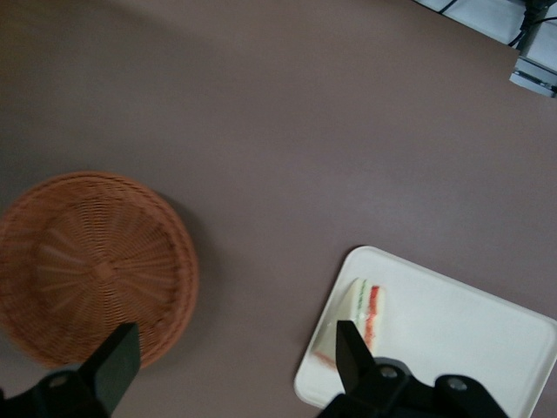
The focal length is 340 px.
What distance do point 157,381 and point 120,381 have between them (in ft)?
1.540

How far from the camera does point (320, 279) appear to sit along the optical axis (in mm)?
526

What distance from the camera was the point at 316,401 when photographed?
0.532 metres

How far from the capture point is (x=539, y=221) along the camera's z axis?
1.726 ft

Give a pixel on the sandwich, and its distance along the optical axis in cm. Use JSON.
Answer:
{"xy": [361, 313], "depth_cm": 52.4}

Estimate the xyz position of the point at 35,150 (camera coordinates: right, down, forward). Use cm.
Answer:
(-37.2, -9.6, 50.8)

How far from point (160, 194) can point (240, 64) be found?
0.231 meters

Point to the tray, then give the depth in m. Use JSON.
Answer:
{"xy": [461, 340], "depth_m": 0.532}

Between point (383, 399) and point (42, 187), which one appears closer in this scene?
point (383, 399)

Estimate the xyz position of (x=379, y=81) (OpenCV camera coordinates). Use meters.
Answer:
(0.151, -0.201, 0.512)

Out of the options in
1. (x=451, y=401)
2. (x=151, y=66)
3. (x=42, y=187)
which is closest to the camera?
(x=451, y=401)

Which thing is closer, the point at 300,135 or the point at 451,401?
the point at 451,401

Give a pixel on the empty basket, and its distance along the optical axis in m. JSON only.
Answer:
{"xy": [86, 261], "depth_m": 0.507}

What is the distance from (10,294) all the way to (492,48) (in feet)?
2.627

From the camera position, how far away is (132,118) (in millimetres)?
508

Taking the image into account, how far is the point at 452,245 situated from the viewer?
1.725 feet

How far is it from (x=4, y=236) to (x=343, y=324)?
0.522 meters

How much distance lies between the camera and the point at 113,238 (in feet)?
1.661

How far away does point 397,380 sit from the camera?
3.95 inches

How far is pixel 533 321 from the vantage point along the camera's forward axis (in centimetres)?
53.2
